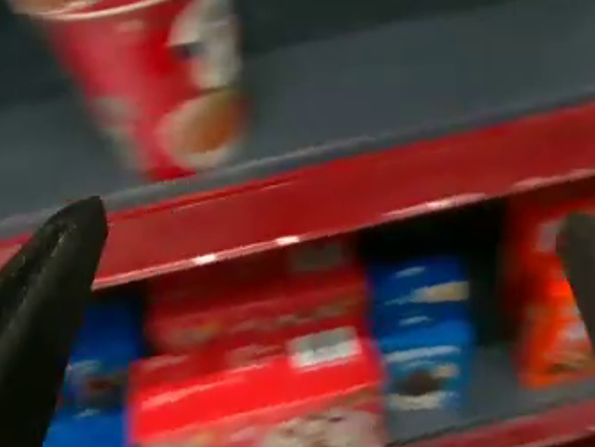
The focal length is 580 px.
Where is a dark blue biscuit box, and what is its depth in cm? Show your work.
Position in the image: (421, 292)
Edge pixels: (373, 296), (466, 284)
Apparent span = sqrt((466 - 373)**2 + (296 - 284)**2) = 94 px
Actual span ~ 9.7 cm
Distance = focal length * actual span / apparent span = 580 * 9.7 / 94 = 59.9 cm
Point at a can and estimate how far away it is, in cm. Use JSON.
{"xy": [129, 6], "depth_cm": 25.0}
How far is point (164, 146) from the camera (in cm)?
31.1
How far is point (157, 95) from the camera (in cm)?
28.7
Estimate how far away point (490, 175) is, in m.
0.309
